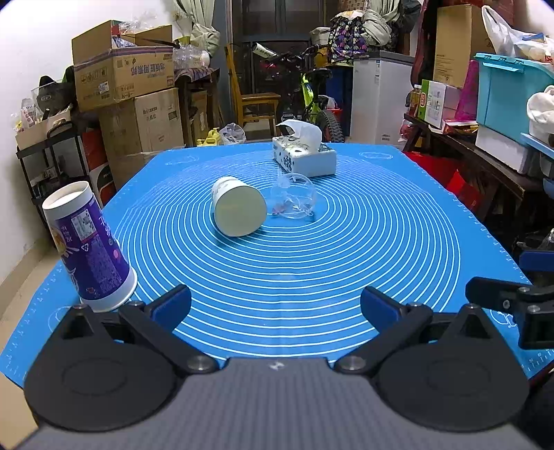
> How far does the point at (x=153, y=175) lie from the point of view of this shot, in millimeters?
Depth: 524 mm.
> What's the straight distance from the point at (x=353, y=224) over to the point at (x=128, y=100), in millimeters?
1030 mm or so.
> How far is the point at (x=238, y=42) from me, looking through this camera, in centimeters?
Roughly 226.3 cm from the viewpoint.
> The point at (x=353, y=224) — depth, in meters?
0.352 m or so.
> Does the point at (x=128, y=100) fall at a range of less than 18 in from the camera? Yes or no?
no
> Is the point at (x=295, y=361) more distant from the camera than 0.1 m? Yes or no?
no
